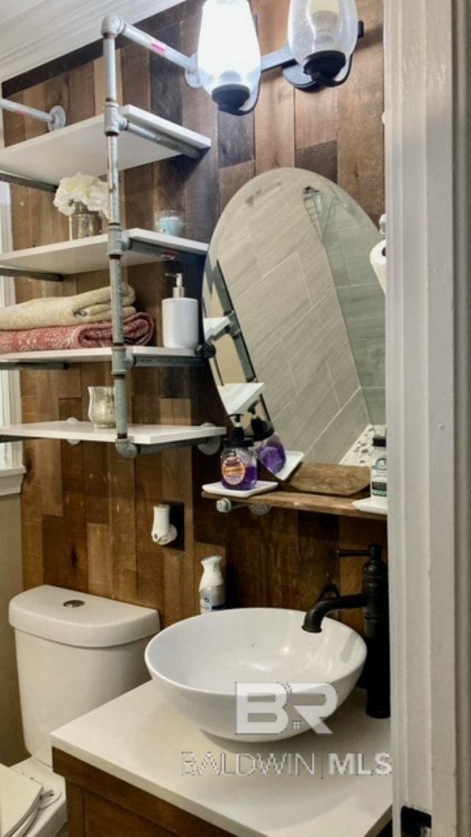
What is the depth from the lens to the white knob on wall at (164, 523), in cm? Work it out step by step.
Opposite edges: (164, 504), (164, 546)
True span parallel to the image plane ≈ 10.5 cm
Span in the image = 546 - 504 = 42 px
Focal length ≈ 660 px
Depth = focal length · true span / span in the image = 660 · 10.5 / 42 = 165.0 cm
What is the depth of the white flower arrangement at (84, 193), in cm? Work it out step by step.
Opposite edges: (54, 197), (108, 197)
True span parallel to the image plane ≈ 13.2 cm
Span in the image = 108 - 54 = 54 px
Depth = focal length · true span / span in the image = 660 · 13.2 / 54 = 161.3 cm
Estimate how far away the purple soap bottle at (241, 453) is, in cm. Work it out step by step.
Opposite edges: (239, 423), (238, 490)
True span parallel to the image plane ≈ 14.4 cm
Span in the image = √((239 - 238)² + (490 - 423)²) = 67 px
Depth = focal length · true span / span in the image = 660 · 14.4 / 67 = 141.9 cm
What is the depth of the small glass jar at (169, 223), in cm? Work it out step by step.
Opposite edges: (154, 223), (184, 223)
True span parallel to the image plane ≈ 7.1 cm
Span in the image = 184 - 154 = 30 px
Depth = focal length · true span / span in the image = 660 · 7.1 / 30 = 156.2 cm
